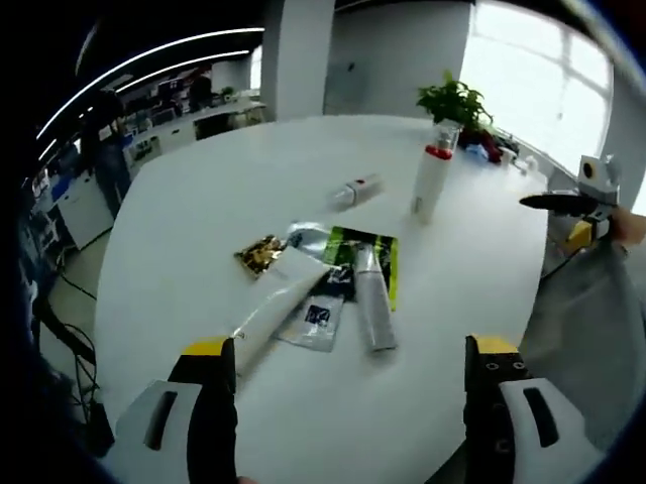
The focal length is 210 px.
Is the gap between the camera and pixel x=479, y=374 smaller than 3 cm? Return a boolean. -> false
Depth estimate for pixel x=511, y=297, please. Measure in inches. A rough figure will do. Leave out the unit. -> 9
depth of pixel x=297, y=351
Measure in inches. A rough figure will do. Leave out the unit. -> 7
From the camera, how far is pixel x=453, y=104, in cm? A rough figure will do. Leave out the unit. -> 71
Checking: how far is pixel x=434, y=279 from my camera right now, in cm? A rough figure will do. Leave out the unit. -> 26
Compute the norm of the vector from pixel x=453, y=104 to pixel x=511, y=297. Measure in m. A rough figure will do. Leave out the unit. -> 0.91
